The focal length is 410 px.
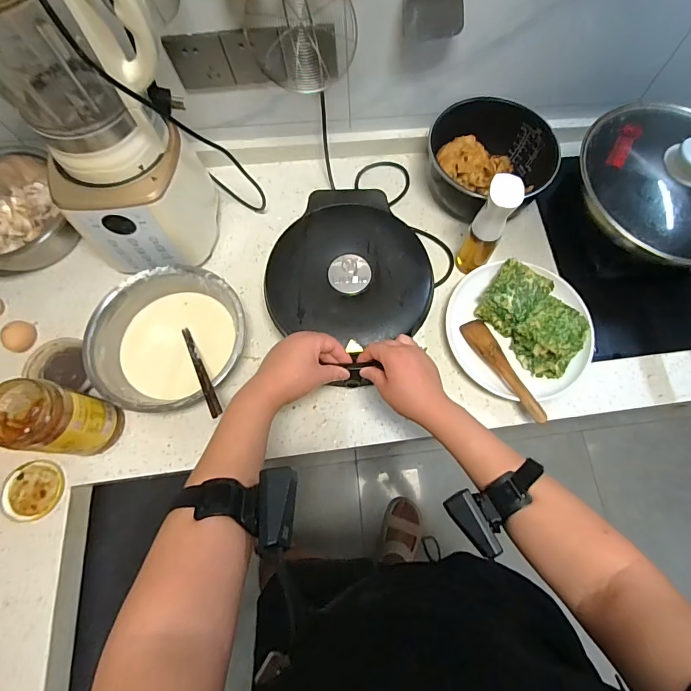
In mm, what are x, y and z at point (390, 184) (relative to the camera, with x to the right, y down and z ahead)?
(95, -329, 807)

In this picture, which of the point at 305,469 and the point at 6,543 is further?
the point at 305,469

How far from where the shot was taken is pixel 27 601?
640 millimetres

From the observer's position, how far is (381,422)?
681 mm

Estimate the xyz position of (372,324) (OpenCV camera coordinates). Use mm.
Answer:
(45, -35, 634)

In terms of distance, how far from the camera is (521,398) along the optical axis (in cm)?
64.5

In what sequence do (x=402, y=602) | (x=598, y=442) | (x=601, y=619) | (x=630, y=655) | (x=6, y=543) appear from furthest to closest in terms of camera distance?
1. (x=598, y=442)
2. (x=6, y=543)
3. (x=402, y=602)
4. (x=601, y=619)
5. (x=630, y=655)

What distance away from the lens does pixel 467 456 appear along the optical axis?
470 mm

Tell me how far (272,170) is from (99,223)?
35.0 cm

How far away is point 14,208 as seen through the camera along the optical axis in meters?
0.799

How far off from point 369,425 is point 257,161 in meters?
0.572

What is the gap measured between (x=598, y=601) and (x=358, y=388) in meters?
0.423

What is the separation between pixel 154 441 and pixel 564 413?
667 millimetres

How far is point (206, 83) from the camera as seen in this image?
2.221 ft

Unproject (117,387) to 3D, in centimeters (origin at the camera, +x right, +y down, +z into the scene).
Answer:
(-33.4, 5.8, 65.8)

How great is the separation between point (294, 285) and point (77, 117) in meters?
0.348

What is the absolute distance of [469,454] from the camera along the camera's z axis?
46.8cm

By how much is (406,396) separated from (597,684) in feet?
1.003

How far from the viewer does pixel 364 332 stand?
0.629m

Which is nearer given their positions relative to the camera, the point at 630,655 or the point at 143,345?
the point at 630,655

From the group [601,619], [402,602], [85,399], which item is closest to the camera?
[601,619]

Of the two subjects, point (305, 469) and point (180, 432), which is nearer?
point (180, 432)

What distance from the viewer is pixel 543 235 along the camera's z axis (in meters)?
0.767
